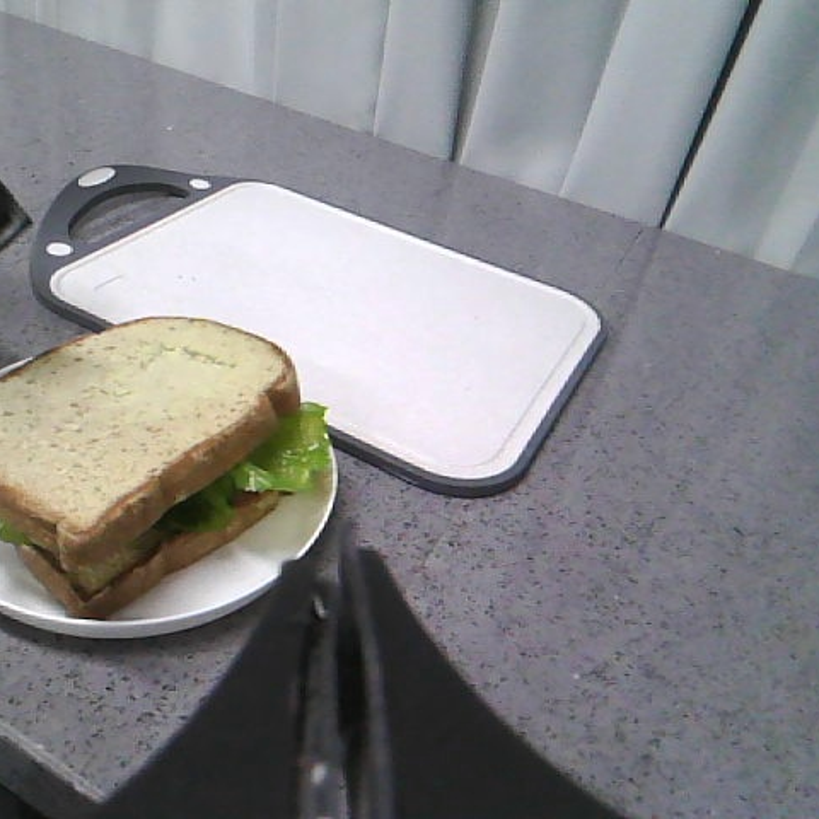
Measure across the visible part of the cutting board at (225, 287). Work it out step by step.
Physical span ≈ 35.6 cm
Opposite edges: (43, 218), (557, 413)
Apparent span = √((557 − 43)² + (413 − 218)²) = 550 px
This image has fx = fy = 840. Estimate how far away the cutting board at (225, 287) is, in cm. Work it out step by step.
Depth = focal length × physical span ÷ apparent span = 840 × 35.6 ÷ 550 = 54.4 cm
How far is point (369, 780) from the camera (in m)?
0.070
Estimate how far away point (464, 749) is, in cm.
6.9
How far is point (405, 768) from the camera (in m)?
0.067
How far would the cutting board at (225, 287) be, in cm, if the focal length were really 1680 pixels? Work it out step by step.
Depth = focal length × physical span ÷ apparent span = 1680 × 35.6 ÷ 550 = 108.7 cm
